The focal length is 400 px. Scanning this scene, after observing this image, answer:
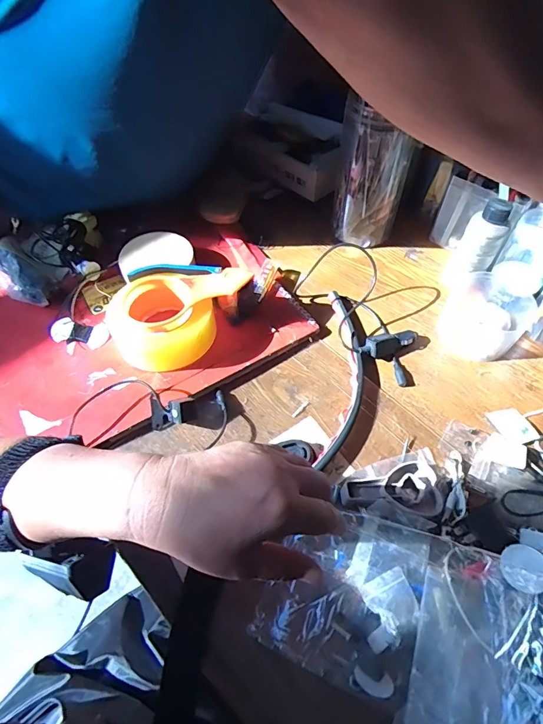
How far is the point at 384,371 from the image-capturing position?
1.613ft

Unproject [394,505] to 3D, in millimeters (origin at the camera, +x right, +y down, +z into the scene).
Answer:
(118, 137, 382)

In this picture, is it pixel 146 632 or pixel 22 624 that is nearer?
pixel 146 632

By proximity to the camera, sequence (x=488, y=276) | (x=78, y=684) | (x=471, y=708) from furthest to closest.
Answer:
(x=488, y=276) → (x=78, y=684) → (x=471, y=708)

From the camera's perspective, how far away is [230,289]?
1.524ft

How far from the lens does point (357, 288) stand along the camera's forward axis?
58.4 centimetres

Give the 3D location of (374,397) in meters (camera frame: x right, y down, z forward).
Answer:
(0.121, 0.041, 0.469)

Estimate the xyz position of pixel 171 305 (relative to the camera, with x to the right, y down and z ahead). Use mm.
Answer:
(-129, -73, 515)

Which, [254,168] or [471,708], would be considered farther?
[254,168]

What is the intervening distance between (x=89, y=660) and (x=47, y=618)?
797 millimetres

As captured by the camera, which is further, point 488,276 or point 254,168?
point 254,168

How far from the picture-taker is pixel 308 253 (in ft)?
2.033

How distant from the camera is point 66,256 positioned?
55.7 cm

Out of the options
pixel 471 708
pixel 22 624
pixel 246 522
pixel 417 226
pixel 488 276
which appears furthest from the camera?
pixel 22 624

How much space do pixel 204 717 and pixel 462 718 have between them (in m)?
0.289

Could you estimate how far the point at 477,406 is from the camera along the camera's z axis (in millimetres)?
464

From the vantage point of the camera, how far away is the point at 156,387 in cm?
44.9

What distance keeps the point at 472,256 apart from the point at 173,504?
49.7 cm

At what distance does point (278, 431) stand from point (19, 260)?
41.2cm

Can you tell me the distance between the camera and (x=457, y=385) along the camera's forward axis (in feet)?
1.582

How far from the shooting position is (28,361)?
1.562ft

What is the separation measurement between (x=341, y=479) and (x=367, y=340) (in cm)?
17.2

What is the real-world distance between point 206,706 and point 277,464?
0.376m
